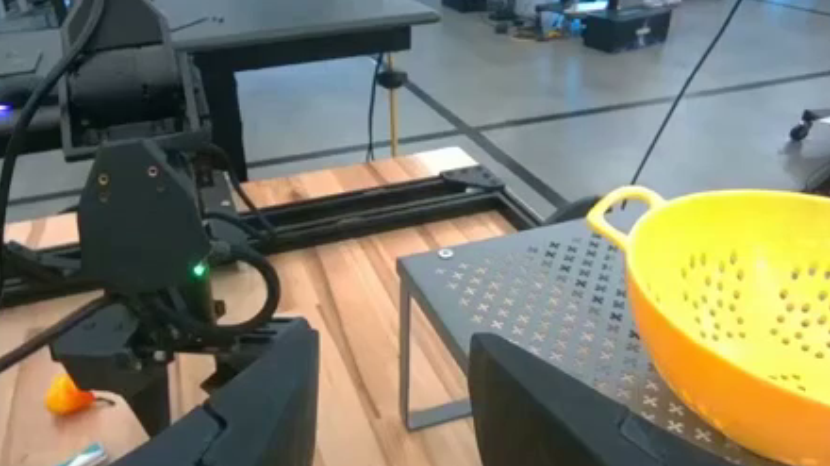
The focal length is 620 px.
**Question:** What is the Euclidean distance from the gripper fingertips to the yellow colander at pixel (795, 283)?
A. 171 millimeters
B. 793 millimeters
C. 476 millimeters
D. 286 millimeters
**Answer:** D

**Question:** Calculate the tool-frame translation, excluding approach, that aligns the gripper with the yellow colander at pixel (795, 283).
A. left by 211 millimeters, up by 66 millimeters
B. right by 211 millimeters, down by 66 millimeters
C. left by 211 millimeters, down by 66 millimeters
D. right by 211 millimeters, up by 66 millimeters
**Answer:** B

